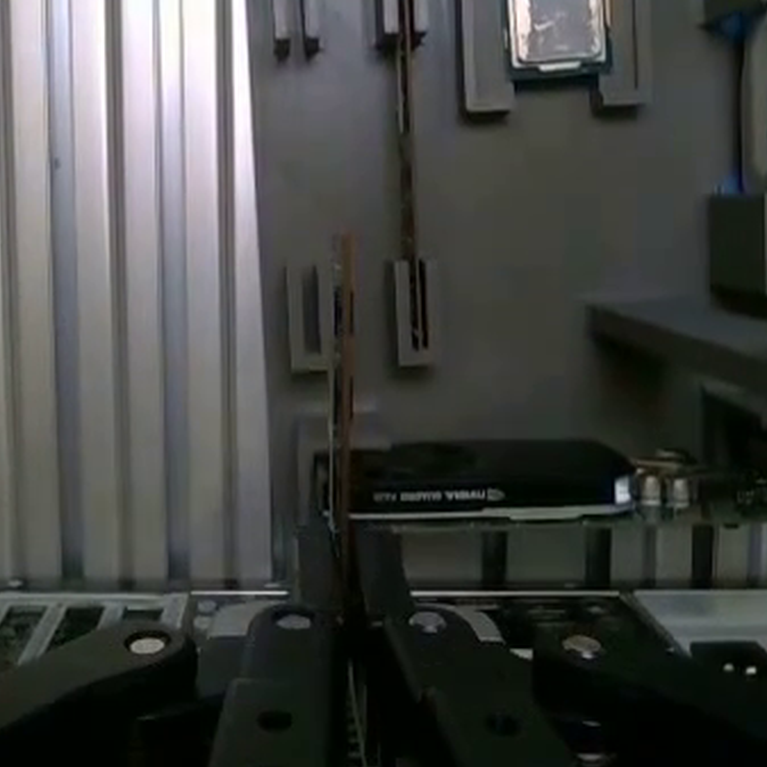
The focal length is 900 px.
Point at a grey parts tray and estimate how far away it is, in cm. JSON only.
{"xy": [558, 196], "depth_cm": 31.6}
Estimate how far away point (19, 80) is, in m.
0.319
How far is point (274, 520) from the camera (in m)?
0.329
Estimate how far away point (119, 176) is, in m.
0.321
